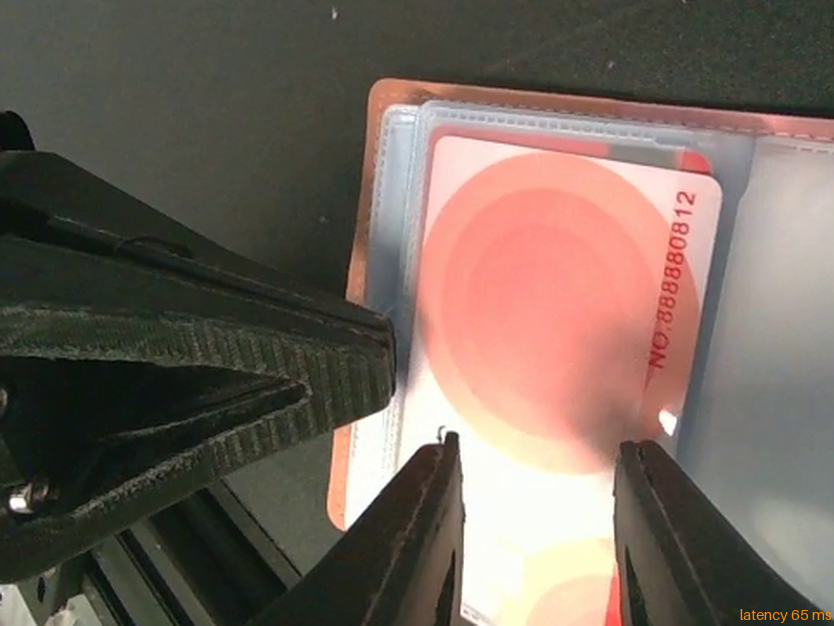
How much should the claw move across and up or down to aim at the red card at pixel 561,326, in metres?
0.004 metres right and 0.010 metres up

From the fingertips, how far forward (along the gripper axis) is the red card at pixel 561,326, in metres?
0.024 metres

